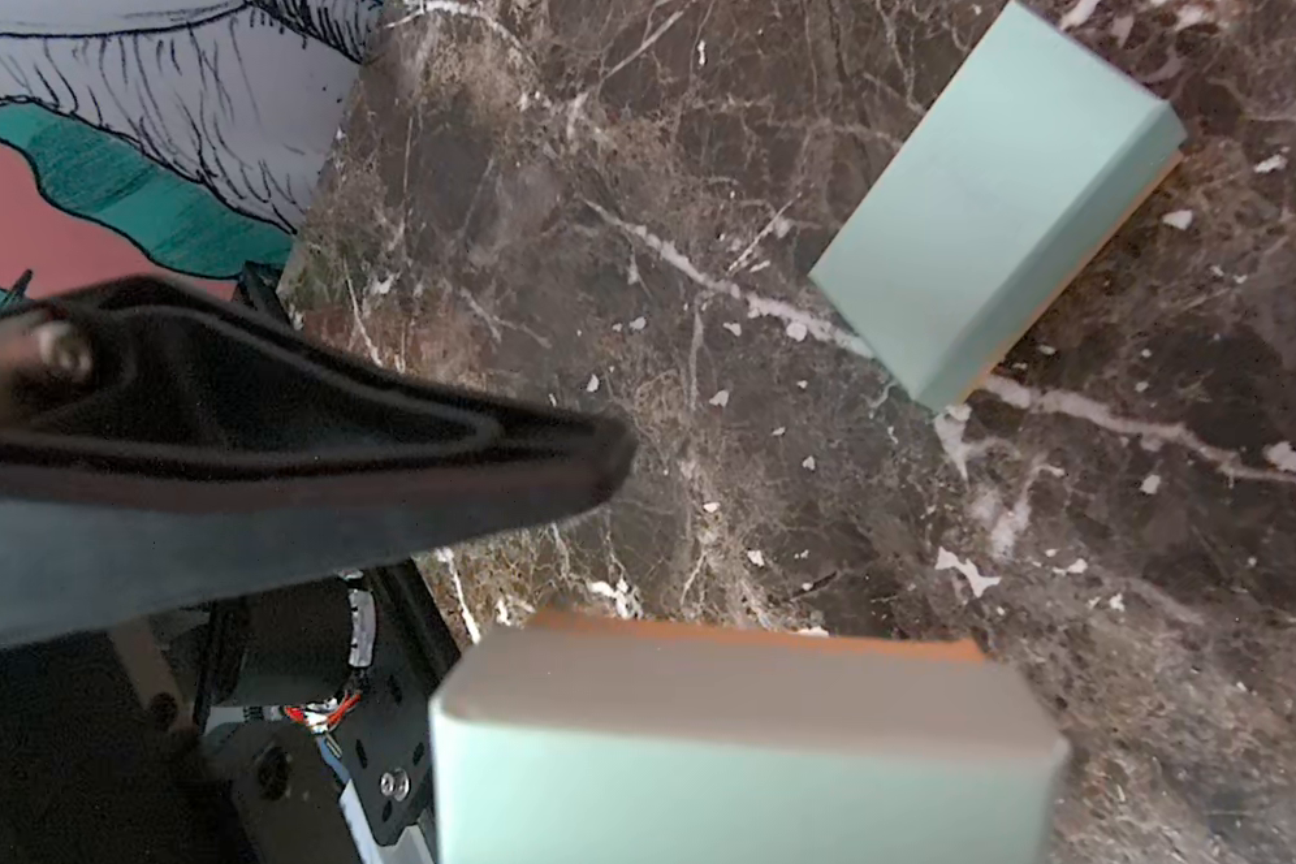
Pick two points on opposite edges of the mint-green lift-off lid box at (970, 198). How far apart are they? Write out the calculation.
Actual size ≈ 5.4 cm
Edges: (903, 147), (1072, 275)
Apparent size = √((1072 - 903)² + (275 - 147)²) = 212 px
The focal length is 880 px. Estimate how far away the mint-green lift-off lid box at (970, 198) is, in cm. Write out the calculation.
Distance = focal length × actual size / apparent size = 880 × 5.4 / 212 = 22.4 cm
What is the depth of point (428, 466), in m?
0.083
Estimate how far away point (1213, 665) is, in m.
0.196
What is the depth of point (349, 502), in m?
0.080
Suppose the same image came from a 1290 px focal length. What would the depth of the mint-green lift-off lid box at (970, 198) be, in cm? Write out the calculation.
Distance = focal length × actual size / apparent size = 1290 × 5.4 / 212 = 32.9 cm
